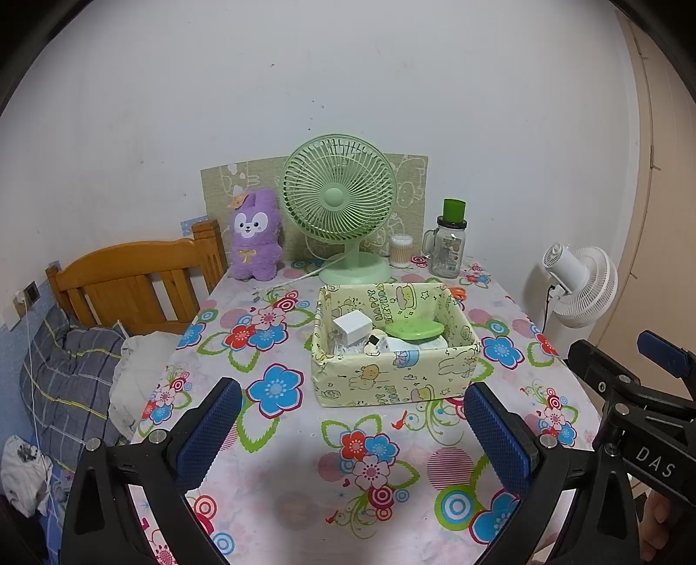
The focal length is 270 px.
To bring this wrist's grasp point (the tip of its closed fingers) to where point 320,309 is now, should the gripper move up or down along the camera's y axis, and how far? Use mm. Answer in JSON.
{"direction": "up", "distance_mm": 28}

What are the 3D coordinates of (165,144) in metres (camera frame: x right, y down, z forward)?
(-0.508, -0.438, 0.501)

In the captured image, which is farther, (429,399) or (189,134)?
(189,134)

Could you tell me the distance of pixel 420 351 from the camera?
279 mm

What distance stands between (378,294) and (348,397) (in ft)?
0.55

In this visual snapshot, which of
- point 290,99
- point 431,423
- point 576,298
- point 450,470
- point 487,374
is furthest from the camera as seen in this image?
point 576,298

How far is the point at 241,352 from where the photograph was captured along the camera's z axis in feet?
1.38

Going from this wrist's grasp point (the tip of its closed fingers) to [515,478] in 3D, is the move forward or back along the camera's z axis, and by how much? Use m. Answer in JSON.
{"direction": "back", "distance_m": 0.070}

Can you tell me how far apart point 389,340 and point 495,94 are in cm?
73.5

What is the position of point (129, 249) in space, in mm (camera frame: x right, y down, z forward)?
(-690, -169, 611)

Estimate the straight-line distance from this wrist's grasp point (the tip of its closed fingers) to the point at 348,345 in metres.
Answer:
0.25

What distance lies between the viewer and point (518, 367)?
36.9 centimetres

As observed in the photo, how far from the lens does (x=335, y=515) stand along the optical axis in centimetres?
21.2

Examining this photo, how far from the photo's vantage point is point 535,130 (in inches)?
21.09

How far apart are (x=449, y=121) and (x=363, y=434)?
2.369ft

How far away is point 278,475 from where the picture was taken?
249 millimetres

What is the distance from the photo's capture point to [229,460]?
0.26 metres

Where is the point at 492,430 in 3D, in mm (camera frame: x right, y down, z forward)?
(54, 48, 83)

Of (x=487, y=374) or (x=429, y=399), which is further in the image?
(x=487, y=374)

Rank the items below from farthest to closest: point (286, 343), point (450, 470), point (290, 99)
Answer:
point (290, 99) → point (286, 343) → point (450, 470)

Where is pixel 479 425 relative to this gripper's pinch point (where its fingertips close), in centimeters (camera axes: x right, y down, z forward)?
(5.3, 1.6, -3.7)

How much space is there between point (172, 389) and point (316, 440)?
249 millimetres

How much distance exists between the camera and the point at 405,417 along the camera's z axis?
1.037 ft

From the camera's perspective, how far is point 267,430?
0.987 ft

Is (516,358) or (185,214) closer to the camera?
(516,358)

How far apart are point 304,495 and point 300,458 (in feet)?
0.16

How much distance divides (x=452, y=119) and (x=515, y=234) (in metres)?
0.41
